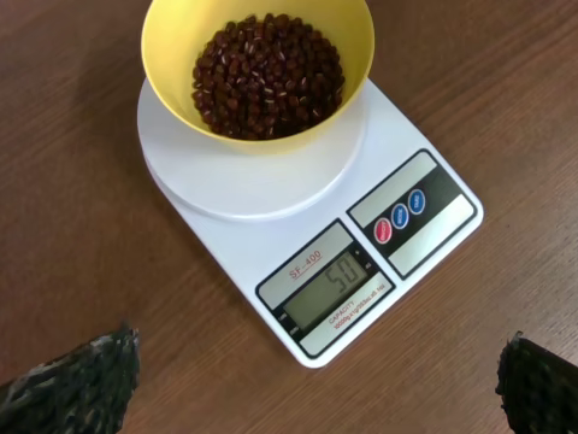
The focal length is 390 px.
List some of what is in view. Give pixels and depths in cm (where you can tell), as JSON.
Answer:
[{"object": "bowl", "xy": [349, 72]}, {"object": "display", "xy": [328, 289], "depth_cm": 23.6}, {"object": "beans", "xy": [267, 75], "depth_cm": 23.3}, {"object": "scale", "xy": [242, 194], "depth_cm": 23.6}]

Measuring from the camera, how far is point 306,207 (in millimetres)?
240

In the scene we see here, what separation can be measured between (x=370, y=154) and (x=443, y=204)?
2.23 inches

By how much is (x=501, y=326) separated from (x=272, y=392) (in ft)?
0.50

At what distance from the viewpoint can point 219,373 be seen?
0.814 feet

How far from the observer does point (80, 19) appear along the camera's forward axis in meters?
0.32

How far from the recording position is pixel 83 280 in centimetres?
26.9

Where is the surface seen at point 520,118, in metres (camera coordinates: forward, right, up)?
(0.269, 0.169, 0.072)

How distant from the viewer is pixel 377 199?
0.24 m

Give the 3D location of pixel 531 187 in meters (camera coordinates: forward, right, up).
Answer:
(0.257, 0.170, 0.021)

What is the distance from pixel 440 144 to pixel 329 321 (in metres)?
0.15

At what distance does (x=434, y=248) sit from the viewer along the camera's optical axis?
238mm

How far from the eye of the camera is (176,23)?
0.730ft

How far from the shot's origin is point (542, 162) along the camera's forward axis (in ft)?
0.85

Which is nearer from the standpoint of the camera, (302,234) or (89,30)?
(302,234)

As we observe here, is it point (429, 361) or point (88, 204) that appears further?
point (88, 204)

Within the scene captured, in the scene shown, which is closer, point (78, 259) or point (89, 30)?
point (78, 259)

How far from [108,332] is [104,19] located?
0.23 meters
